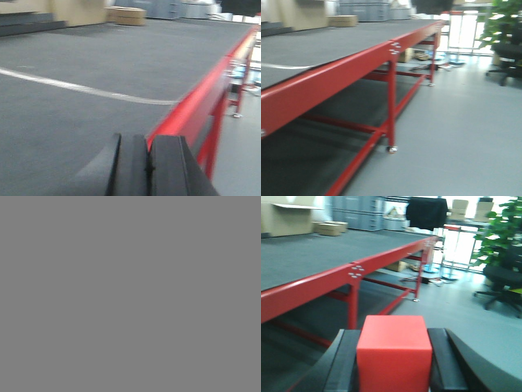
Q1. If you measured straight from the spot at pixel [111, 51] to the cardboard box at [126, 15] with a ruler, what would you get?
[A] 4251 mm
[B] 2032 mm
[C] 972 mm
[D] 8891 mm
A1. C

Q2. What is the distance between the camera and the cardboard box at [126, 15]?
[A] 279 mm
[B] 1938 mm
[C] 532 mm
[D] 1015 mm
A2. B

Q3. Which is closest to the camera between the spot at pixel [135, 54] and the spot at pixel [182, 82]?
[A] the spot at pixel [182, 82]
[B] the spot at pixel [135, 54]
A3. A

Q4. Report the point-to-point distance between the spot at pixel [48, 17] and the spot at pixel [135, 54].
[A] 726 mm
[B] 1503 mm
[C] 1045 mm
[D] 2162 mm
A4. A

Q5. What's the straight distance from the spot at pixel [29, 180] over to the spot at pixel [51, 80]?
[A] 3905 mm
[B] 386 mm
[C] 835 mm
[D] 1805 mm
A5. B

